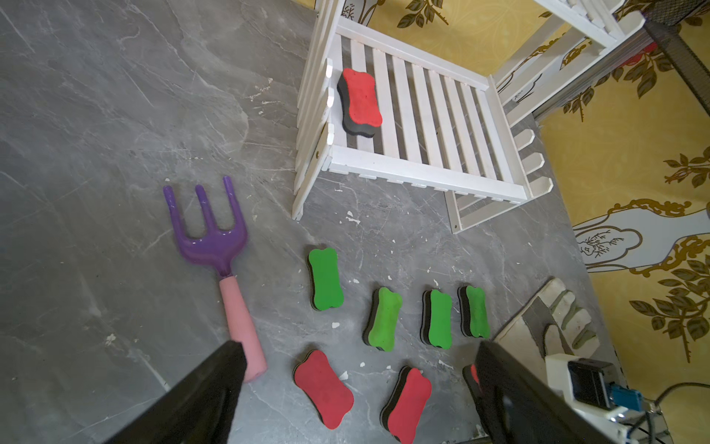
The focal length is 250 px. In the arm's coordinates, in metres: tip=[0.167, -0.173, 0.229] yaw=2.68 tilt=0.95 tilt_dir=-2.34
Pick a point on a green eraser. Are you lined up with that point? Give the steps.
Green eraser: pixel (321, 258)
Going straight down, the gripper lands at: (279, 341)
Gap right in the image ≈ 0.040 m
Gap up in the image ≈ 0.092 m
Image right, in the arm's axes = (cos(yaw), sin(yaw)) = (cos(2.68), sin(2.68)) = (-0.895, 0.445)
Image up, in the arm's axes = (-sin(yaw), cos(yaw)) = (-0.445, -0.895)
Move = gap right × image right + gap up × image up = 0.040 × (-0.895, 0.445) + 0.092 × (-0.445, -0.895) = (-0.077, -0.065) m
New position = tip + move = (0.167, -0.173) + (-0.077, -0.065) = (0.090, -0.238) m
Distance to move = √((-0.077)² + (-0.065)²) = 0.101 m
Lined up (within 0.02 m)? 0.101 ≥ 0.02, so no
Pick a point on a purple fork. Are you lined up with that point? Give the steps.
Purple fork: pixel (213, 250)
Going straight down, the gripper lands at: (279, 341)
Gap right in the image ≈ -0.086 m
Gap up in the image ≈ 0.090 m
Image right, in the arm's axes = (cos(yaw), sin(yaw)) = (cos(2.68), sin(2.68)) = (-0.895, 0.445)
Image up, in the arm's axes = (-sin(yaw), cos(yaw)) = (-0.445, -0.895)
Move = gap right × image right + gap up × image up = -0.086 × (-0.895, 0.445) + 0.090 × (-0.445, -0.895) = (0.037, -0.119) m
New position = tip + move = (0.167, -0.173) + (0.037, -0.119) = (0.204, -0.292) m
Distance to move = √(0.037² + (-0.119)²) = 0.125 m
Lined up (within 0.02 m)? 0.125 ≥ 0.02, so no
